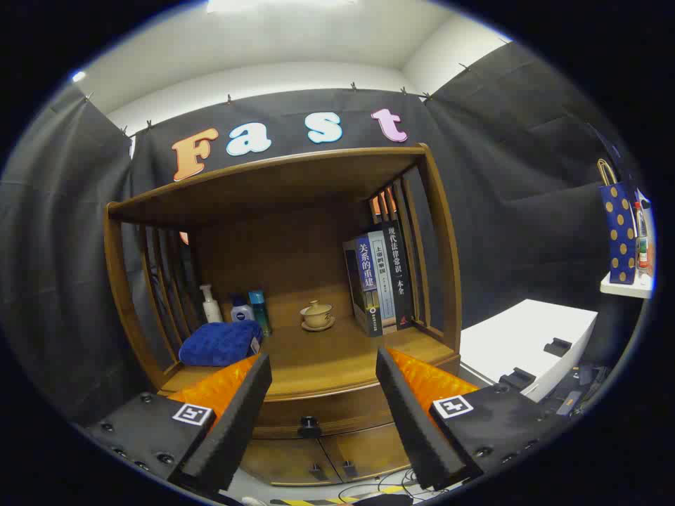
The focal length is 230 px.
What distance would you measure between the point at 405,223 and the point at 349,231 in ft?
0.787

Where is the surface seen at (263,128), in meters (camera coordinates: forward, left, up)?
(1.006, 0.375, 0.765)

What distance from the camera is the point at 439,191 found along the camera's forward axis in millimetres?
369

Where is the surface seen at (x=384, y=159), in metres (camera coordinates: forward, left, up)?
(0.374, -0.085, 0.192)

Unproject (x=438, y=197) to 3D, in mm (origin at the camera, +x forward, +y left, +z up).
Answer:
(371, -180, 113)

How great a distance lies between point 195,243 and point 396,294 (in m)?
0.632

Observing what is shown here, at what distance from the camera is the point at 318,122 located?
1.041m

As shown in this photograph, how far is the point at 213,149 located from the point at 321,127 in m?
0.591

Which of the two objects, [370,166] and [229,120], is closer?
[370,166]

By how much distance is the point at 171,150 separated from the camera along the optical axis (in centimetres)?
96.1

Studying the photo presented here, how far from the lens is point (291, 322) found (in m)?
0.693

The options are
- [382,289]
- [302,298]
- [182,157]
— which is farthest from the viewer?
[182,157]

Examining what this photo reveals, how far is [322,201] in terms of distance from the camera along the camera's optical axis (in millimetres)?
633

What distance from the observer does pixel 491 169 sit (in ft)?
3.581

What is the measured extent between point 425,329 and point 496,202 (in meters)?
1.096

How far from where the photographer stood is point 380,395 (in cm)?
32.4

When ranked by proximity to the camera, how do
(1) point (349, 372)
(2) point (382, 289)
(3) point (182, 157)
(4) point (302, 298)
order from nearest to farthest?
(1) point (349, 372) → (2) point (382, 289) → (4) point (302, 298) → (3) point (182, 157)

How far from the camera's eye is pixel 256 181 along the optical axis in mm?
382

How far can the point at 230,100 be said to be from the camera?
1.002 meters

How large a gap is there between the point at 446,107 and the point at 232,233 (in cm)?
156.2

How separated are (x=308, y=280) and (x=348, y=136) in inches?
34.89

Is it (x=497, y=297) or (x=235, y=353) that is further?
(x=497, y=297)

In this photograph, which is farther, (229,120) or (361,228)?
(229,120)
